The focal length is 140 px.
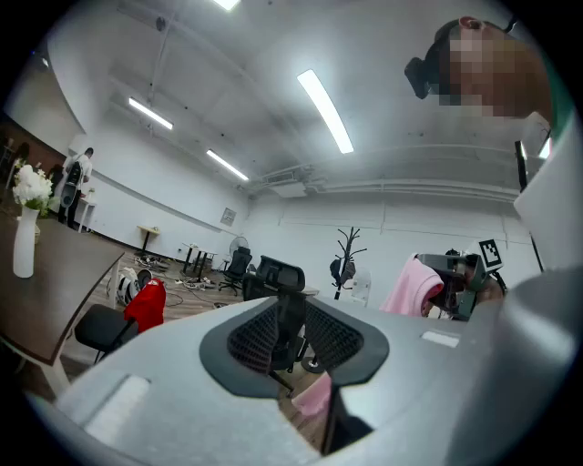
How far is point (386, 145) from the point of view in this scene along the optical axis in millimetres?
2069

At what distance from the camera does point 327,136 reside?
2.418m

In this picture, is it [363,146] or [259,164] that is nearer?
[363,146]

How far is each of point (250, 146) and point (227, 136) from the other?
2.239ft

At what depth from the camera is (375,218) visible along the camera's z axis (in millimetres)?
2563

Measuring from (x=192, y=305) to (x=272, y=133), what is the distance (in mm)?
3682

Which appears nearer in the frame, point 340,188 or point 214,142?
point 340,188

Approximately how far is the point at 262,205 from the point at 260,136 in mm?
2547

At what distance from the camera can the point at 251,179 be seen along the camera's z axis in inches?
155.12

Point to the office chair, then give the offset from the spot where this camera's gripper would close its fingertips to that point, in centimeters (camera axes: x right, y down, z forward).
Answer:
(278, 278), offset (-9.3, 24.2, 72.1)

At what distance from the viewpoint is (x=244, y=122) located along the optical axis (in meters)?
2.464

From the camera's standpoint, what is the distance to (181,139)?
110.90 inches

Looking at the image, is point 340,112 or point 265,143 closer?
point 340,112

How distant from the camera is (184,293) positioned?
202.3cm

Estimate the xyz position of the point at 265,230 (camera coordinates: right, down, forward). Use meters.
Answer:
(-0.851, -0.006, 4.396)

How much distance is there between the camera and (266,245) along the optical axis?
162.96 inches

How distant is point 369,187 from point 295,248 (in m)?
2.187

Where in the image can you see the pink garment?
[410,286]

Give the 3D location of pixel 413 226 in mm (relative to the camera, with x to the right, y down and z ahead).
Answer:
(2260, -88, 2079)
